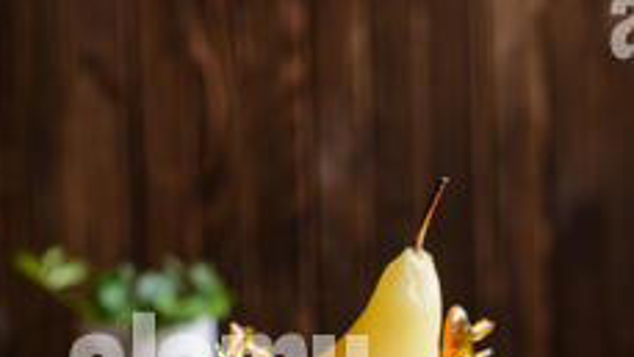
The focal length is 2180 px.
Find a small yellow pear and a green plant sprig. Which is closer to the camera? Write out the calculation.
Small yellow pear: at (388, 347), depth: about 79.6 cm
Green plant sprig: at (128, 289), depth: about 134.5 cm
Compare the depths: 79.6 < 134.5
Closer: small yellow pear
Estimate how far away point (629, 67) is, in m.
1.644
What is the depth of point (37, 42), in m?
1.755
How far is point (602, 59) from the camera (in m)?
1.652
